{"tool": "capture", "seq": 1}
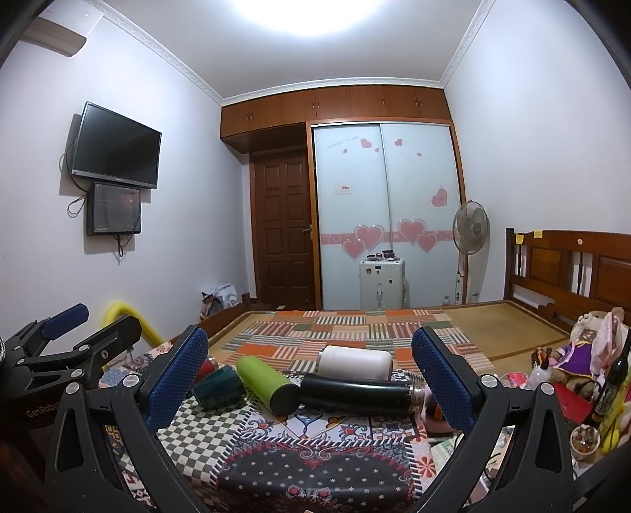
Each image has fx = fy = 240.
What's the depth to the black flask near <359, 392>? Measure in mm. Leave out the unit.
338
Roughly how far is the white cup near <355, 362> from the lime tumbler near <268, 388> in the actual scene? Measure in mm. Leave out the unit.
160
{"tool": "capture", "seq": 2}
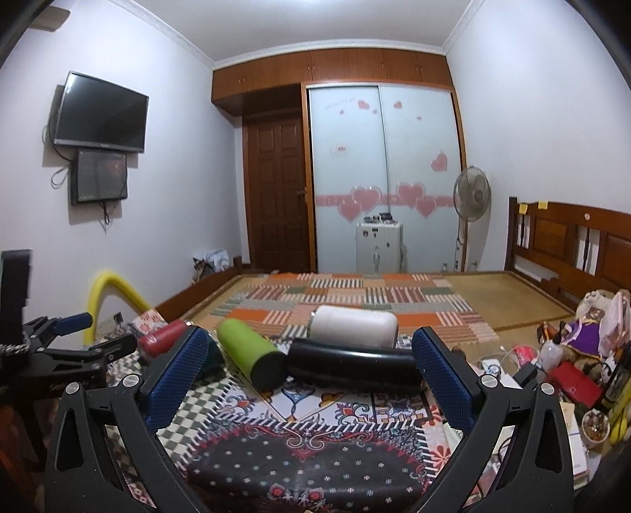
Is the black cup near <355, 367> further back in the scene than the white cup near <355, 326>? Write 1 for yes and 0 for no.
0
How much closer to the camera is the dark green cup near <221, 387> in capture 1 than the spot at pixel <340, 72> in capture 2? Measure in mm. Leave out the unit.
1464
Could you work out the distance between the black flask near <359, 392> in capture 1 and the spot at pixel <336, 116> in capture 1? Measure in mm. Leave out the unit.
2479
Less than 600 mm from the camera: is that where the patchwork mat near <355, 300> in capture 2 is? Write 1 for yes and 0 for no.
0
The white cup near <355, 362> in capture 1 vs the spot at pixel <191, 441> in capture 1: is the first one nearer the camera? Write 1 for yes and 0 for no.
0
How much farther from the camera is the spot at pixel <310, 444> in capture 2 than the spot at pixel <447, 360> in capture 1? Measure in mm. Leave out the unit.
133
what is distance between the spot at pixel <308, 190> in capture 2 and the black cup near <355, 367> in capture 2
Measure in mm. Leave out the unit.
2052
